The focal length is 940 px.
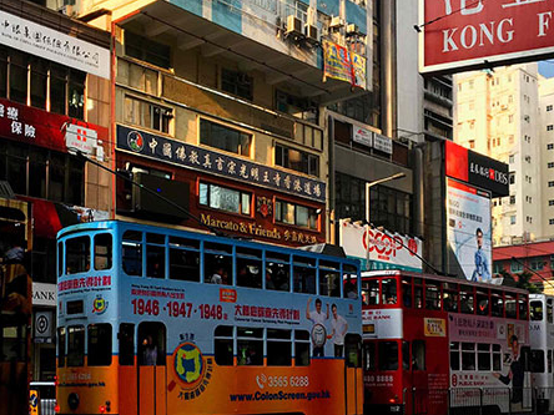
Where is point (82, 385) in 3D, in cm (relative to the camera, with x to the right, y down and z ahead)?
(-389, 358, 1867)

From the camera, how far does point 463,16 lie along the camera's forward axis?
30.6ft

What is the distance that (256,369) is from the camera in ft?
70.7

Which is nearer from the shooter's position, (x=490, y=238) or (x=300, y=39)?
(x=300, y=39)

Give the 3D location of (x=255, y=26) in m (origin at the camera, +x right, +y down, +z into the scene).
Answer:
(-0.91, -7.54, 39.17)

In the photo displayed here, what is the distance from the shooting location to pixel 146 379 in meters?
18.9

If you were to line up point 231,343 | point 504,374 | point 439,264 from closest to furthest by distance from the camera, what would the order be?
1. point 231,343
2. point 504,374
3. point 439,264

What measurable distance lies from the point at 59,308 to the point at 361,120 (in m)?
37.8

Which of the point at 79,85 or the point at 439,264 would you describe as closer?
the point at 79,85

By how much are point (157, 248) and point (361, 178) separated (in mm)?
32604

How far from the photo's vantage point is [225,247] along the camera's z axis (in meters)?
20.9

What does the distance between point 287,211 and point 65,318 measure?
24.5 m

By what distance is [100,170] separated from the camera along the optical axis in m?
34.0

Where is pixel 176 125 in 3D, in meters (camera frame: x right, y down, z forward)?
(-3.99, -3.27, 37.16)

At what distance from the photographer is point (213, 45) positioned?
38.9 m

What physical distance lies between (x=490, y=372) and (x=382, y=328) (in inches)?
216

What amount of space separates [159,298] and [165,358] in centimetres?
128

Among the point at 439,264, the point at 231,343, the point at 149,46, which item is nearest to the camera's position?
the point at 231,343

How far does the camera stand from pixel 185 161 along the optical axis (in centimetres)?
3705

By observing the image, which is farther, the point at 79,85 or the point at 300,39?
the point at 300,39

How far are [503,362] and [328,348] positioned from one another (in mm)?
9585

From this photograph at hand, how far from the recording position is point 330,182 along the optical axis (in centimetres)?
4724

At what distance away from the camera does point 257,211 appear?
41.0 metres
